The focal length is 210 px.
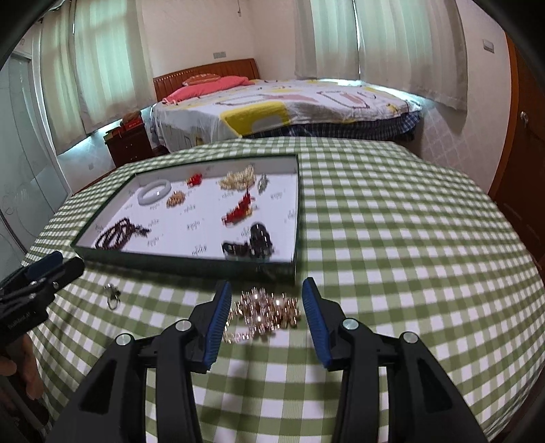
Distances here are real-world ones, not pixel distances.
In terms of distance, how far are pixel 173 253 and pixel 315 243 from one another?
0.162 metres

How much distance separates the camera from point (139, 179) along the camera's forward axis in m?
0.369

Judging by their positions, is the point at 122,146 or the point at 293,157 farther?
the point at 122,146

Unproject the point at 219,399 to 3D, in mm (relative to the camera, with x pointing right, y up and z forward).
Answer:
(-33, -121, 115)

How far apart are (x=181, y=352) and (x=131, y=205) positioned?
36.0 cm

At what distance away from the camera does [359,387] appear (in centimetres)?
4.5

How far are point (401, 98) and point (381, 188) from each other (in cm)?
142.3

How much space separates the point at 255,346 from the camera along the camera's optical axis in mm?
146

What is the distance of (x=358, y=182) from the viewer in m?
0.296

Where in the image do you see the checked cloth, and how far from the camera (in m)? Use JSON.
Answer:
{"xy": [391, 238], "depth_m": 0.208}

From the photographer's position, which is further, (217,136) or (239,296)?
(217,136)

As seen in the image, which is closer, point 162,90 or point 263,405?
point 263,405

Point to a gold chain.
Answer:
[264, 311]

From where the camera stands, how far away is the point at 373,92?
1.014 meters

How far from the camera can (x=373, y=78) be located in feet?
3.676

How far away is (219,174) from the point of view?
343 millimetres

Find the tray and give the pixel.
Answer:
(294, 218)

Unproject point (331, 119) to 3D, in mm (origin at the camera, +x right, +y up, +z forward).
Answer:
(253, 442, 689)

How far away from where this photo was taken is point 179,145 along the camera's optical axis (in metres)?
1.036

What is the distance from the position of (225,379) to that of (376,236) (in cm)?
20.7
